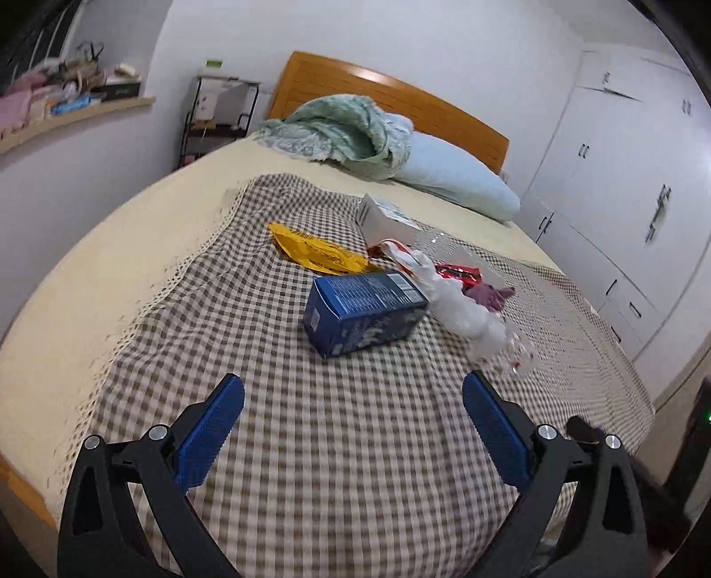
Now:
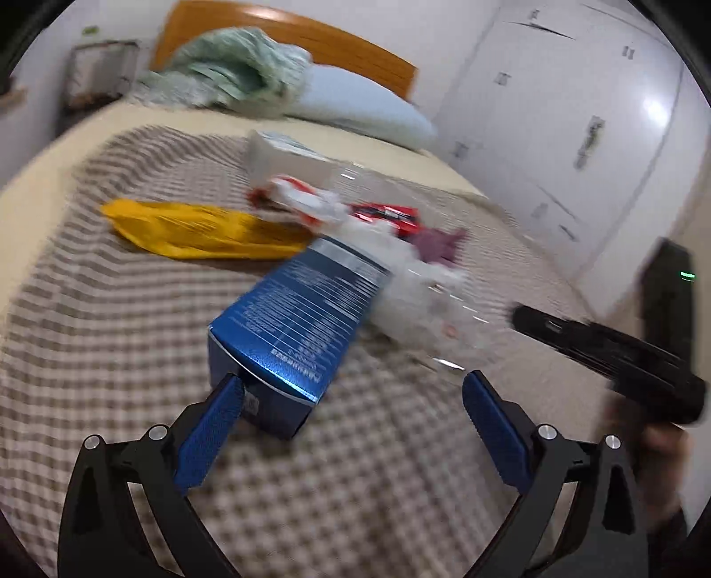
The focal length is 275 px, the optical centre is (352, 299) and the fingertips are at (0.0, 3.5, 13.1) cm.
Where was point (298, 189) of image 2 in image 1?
[400, 249]
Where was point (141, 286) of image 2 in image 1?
[292, 280]
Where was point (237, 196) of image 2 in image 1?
[354, 242]
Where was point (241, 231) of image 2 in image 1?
[356, 266]
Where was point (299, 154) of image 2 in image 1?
[400, 222]
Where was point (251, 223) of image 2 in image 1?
[363, 263]
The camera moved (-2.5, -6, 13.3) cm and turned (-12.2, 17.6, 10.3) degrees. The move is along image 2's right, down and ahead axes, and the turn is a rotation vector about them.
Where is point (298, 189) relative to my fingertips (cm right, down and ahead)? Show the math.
Match in image 1: (400, 249)
Lens distortion: small
With the camera's turn undone = (400, 249) rotated by (12.2, -17.6, -10.3) degrees = (299, 184)
Parallax in y = 184 − 189 = -5 px, too small to triangulate
Estimated depth ≈ 22.5 cm
Right of the camera ≈ -4.8 cm
Down from the camera ≈ -9.7 cm
From the fingertips = (right, down, depth) − fingertips = (-4.8, -9.7, 22.5) − (0.0, 3.5, 13.1) = (-4.8, -13.2, 9.4) cm
Is that point where the fingertips would close? no
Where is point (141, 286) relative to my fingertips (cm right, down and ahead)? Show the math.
Match in image 1: (292, 280)
Lens distortion: too large to triangulate
Estimated depth ≈ 16.4 cm
Right of the camera ≈ -16.2 cm
Down from the camera ≈ -1.0 cm
From the fingertips = (right, down, depth) − fingertips = (-16.2, -1.0, 16.4) − (0.0, 3.5, 13.1) = (-16.2, -4.5, 3.3) cm
Is that point where the fingertips would close? no
